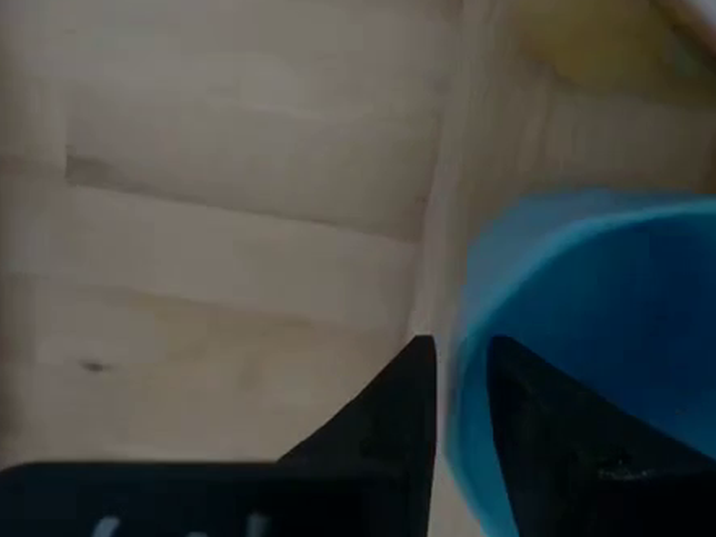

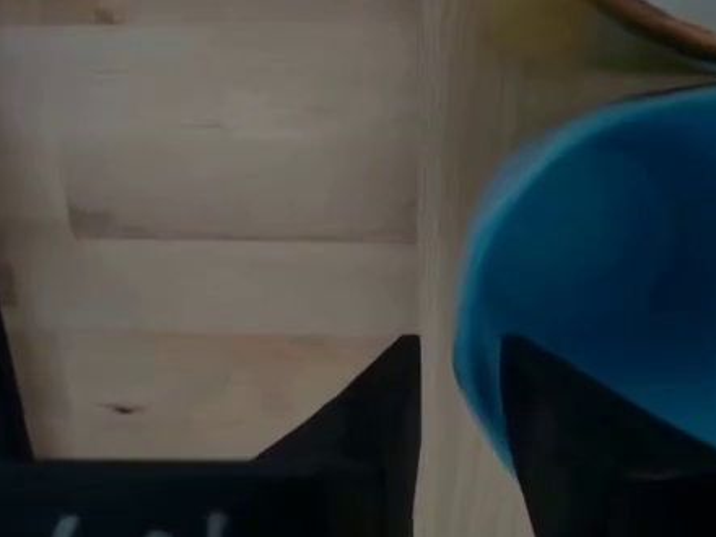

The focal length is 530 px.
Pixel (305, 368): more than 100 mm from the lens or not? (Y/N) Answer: Y.
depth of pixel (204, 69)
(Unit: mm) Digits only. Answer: 230
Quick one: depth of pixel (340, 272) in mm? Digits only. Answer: 246
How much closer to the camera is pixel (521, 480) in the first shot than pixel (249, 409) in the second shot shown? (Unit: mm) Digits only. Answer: 195
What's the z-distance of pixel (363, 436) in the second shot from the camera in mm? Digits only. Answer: 65
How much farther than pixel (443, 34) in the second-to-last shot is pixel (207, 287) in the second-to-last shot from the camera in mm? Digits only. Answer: 47
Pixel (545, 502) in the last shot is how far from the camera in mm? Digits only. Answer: 77
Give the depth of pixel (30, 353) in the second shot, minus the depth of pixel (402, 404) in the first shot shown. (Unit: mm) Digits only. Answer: 210
